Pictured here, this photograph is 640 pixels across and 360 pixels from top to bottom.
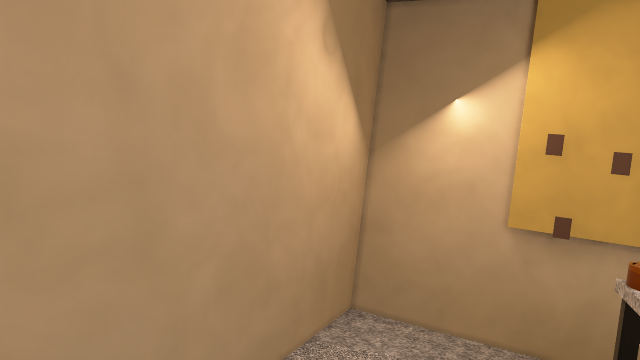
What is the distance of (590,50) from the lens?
8.132 feet

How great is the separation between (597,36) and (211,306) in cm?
260.8

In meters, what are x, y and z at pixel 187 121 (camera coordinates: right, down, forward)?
(-0.438, -0.193, 1.372)

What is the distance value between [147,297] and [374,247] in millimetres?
2015

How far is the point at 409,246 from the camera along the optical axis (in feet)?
9.755

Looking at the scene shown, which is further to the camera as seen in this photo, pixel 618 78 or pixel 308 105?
pixel 618 78

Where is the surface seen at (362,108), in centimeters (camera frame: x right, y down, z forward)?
(29.3, -49.3, 286.5)

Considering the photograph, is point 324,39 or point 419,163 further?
point 419,163

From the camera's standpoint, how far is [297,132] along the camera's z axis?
2064 millimetres

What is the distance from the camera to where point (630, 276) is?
1.513 meters

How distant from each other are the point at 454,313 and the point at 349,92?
1653 millimetres

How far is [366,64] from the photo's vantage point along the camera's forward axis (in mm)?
2830

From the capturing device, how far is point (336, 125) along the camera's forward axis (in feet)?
8.181

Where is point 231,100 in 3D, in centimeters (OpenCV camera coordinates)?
(-33.4, -30.0, 156.6)

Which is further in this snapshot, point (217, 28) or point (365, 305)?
point (365, 305)

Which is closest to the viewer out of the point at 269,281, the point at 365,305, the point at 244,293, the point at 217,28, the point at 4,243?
the point at 4,243

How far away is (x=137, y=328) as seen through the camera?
1287 mm

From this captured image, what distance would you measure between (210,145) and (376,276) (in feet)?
6.451

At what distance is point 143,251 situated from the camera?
50.04 inches

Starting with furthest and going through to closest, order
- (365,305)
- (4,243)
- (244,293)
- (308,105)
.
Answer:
(365,305), (308,105), (244,293), (4,243)

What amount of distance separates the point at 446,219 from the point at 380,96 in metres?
1.009

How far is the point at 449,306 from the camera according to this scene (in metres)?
2.854

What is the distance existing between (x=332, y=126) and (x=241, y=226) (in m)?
0.965
